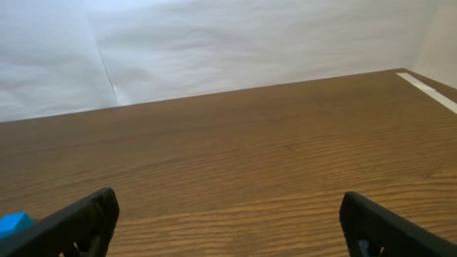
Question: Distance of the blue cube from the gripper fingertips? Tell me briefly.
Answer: About 34.0cm.

